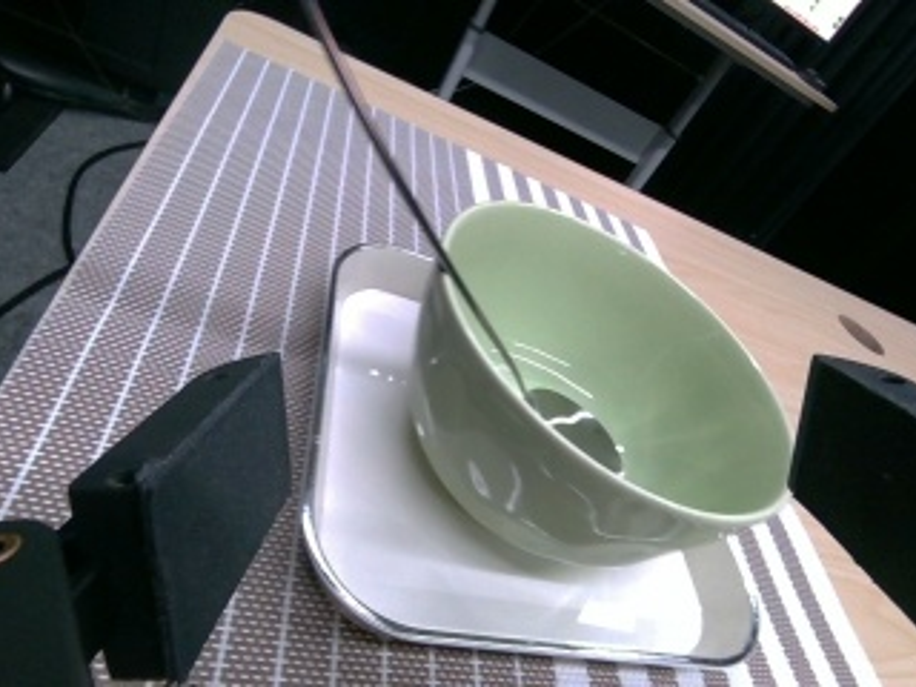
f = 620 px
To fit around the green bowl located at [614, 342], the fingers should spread 10.7 centimetres.
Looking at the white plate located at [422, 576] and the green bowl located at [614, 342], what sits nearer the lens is the white plate.
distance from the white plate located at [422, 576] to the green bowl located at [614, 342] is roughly 11.4 centimetres
